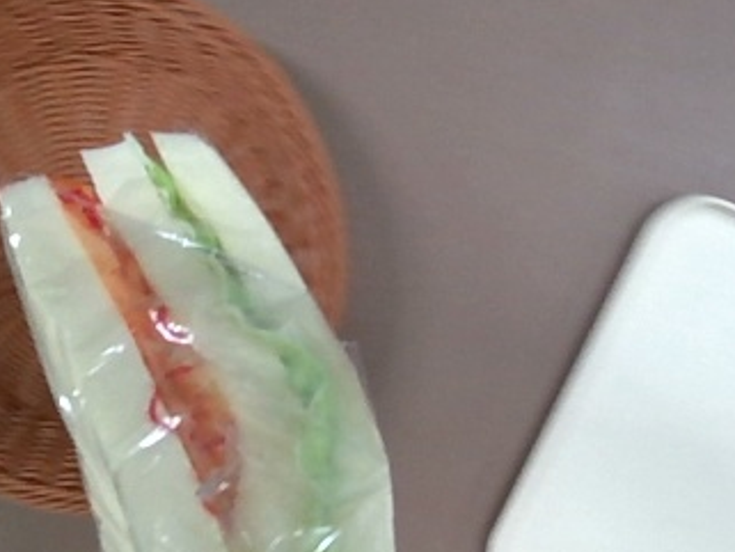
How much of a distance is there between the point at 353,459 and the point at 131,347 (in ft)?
0.140

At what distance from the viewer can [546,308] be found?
1.690 ft

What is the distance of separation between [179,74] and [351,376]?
0.390 m

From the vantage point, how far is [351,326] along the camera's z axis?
0.526 metres

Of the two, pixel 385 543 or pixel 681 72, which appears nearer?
pixel 385 543

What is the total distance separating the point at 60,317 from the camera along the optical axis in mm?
159

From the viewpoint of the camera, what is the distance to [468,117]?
0.507 m

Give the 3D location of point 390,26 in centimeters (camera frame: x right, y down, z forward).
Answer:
(1.3, -13.6, 50.5)

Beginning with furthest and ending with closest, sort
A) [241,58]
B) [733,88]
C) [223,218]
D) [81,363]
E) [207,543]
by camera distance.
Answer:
[733,88]
[241,58]
[223,218]
[81,363]
[207,543]

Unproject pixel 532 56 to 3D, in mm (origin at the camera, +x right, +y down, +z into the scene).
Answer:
(91, -120, 500)

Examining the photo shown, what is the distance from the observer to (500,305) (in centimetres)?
51.7

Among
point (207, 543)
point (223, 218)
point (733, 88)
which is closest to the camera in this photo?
point (207, 543)

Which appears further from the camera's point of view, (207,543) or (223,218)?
(223,218)

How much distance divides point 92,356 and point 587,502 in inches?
16.95

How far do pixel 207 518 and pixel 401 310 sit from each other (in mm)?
394

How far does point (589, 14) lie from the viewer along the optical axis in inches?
19.51

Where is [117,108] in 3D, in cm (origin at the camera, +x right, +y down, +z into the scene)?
(-14.0, -9.2, 51.0)

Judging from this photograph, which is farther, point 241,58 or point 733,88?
point 733,88

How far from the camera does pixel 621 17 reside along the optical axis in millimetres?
494

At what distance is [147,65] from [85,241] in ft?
1.177

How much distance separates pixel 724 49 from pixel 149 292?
1.392 feet

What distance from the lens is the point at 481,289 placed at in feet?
1.697

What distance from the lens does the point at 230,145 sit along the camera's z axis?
50.8 cm
